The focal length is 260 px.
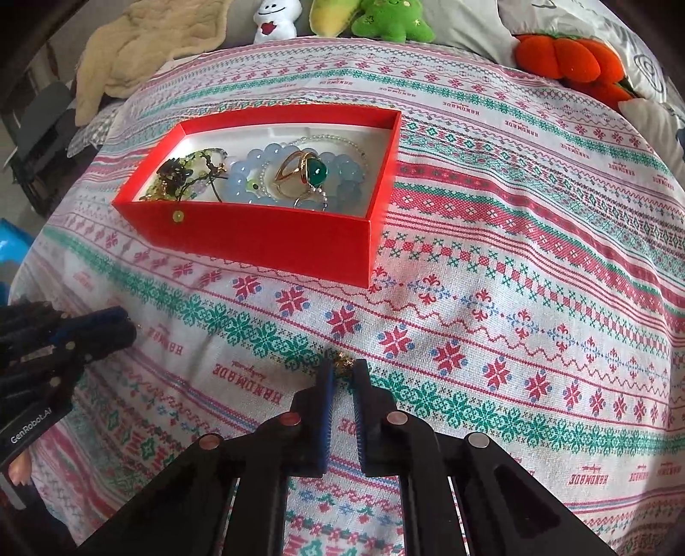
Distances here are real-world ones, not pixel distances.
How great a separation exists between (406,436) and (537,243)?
0.152 metres

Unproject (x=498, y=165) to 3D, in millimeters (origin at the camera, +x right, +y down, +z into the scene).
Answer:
(127, -111, 170)

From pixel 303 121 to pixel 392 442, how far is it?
181 millimetres

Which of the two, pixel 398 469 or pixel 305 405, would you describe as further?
pixel 305 405

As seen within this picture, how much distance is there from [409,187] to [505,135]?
0.493ft

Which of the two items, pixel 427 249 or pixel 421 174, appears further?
pixel 421 174

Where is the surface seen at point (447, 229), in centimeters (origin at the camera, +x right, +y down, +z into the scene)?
(6.4, -4.4, 15.1)

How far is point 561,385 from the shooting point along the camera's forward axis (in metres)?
0.106

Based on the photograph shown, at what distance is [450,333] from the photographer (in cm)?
12.3

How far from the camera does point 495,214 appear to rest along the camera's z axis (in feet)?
0.481

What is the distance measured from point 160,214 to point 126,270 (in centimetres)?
8.3

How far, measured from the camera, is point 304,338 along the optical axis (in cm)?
12.9

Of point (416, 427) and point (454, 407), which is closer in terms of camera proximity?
point (416, 427)

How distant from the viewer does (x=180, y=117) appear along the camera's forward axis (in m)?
0.225

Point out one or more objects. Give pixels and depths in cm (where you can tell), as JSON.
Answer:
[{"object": "blue bead bracelet", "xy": [252, 179]}, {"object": "green stone", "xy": [312, 173], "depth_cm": 12.0}, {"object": "beige blanket", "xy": [145, 47]}]

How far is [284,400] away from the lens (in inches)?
4.64

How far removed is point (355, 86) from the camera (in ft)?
0.724

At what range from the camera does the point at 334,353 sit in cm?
12.6
